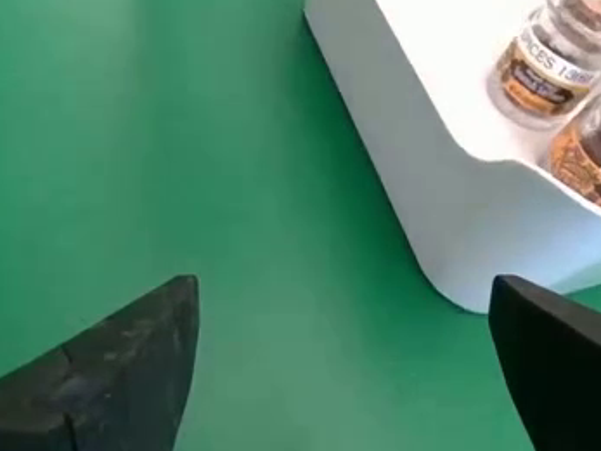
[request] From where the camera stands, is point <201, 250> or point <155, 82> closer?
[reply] point <201, 250>
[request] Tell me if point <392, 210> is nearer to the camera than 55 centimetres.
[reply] yes
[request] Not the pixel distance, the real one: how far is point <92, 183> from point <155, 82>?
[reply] approximately 5.5 centimetres
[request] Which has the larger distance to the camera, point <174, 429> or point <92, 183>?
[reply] point <92, 183>
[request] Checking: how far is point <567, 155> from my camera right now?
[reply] approximately 23.1 centimetres
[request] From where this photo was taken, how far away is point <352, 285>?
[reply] approximately 20.5 centimetres
